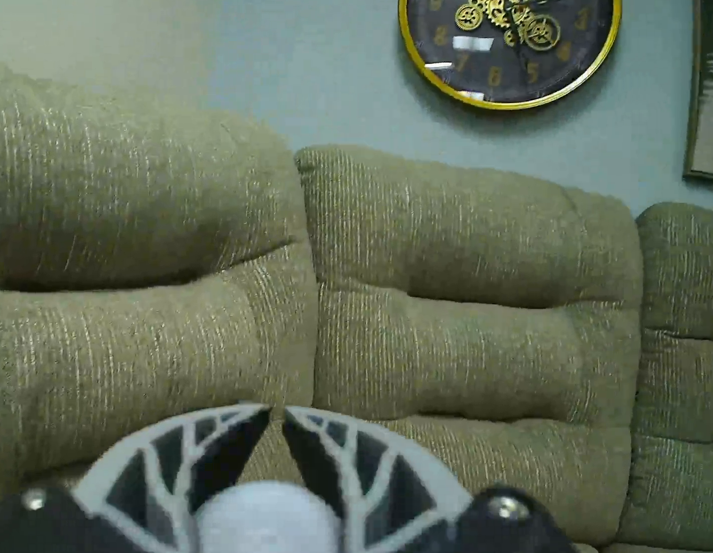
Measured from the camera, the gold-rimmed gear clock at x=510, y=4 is 52.5 inches away.
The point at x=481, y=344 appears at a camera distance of 34.6 inches.
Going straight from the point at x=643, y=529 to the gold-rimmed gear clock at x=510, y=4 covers 51.2 inches.
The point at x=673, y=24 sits 50.6 inches from the camera.
